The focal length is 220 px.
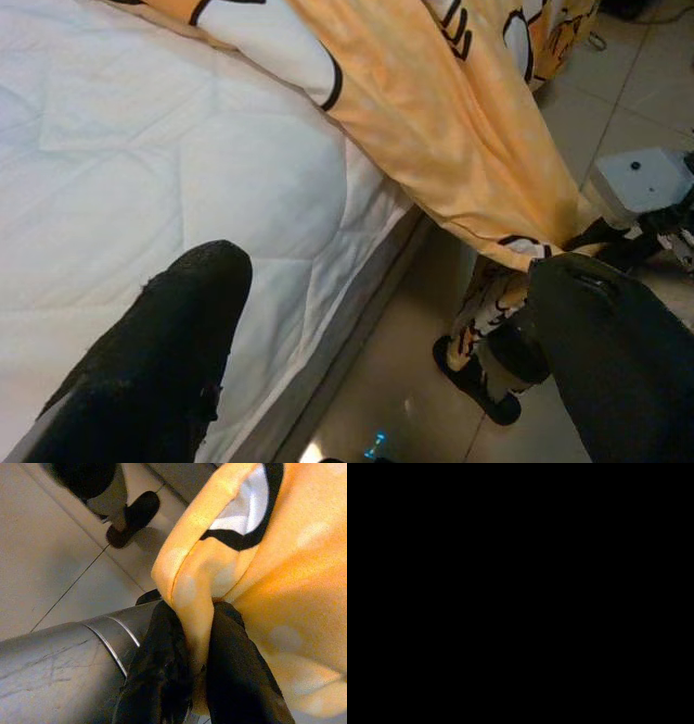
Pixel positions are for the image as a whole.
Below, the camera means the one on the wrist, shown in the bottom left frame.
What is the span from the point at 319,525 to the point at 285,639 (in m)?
0.045

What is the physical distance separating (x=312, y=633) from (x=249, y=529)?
0.151 ft

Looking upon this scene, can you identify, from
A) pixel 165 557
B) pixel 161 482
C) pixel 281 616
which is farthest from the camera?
pixel 161 482

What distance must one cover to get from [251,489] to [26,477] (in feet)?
2.511

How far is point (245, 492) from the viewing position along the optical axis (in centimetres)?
7.5

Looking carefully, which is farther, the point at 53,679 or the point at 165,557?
the point at 53,679

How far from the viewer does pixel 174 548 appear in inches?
2.63

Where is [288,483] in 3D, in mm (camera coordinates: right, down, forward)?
(41, -39, 79)

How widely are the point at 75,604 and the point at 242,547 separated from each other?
2.045ft

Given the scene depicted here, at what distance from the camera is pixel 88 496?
306 mm

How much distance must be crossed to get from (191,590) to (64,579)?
64.2cm

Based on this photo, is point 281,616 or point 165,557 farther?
point 281,616

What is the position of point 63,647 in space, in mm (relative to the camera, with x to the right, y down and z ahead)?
(-52, 26, 102)

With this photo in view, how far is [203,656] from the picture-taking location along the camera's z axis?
0.070 metres

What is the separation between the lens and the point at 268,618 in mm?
91

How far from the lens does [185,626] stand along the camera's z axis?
0.226 ft

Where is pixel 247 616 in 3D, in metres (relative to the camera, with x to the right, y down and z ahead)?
(0.031, 0.011, 0.094)

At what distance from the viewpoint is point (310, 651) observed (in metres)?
0.086

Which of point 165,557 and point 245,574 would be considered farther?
point 245,574

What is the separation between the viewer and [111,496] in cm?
33.7

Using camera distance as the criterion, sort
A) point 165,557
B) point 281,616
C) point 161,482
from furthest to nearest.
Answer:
point 161,482 → point 281,616 → point 165,557

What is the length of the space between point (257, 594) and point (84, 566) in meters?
0.603

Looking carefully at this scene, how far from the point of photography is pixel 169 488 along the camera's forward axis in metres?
0.599
